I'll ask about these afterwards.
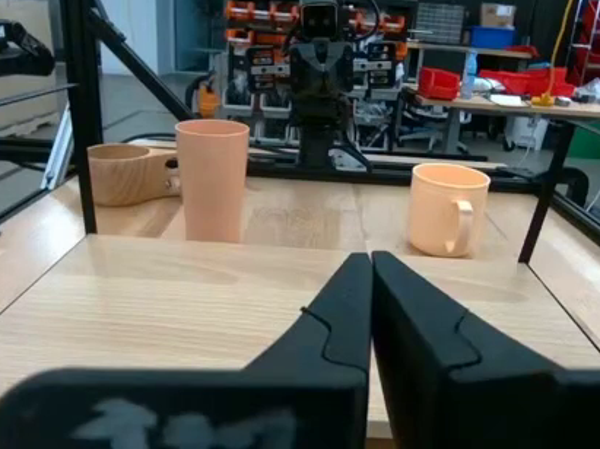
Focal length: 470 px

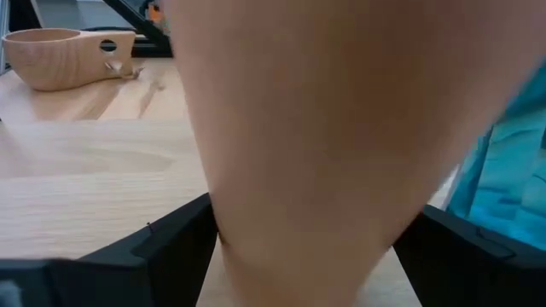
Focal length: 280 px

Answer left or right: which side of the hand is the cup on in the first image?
Right

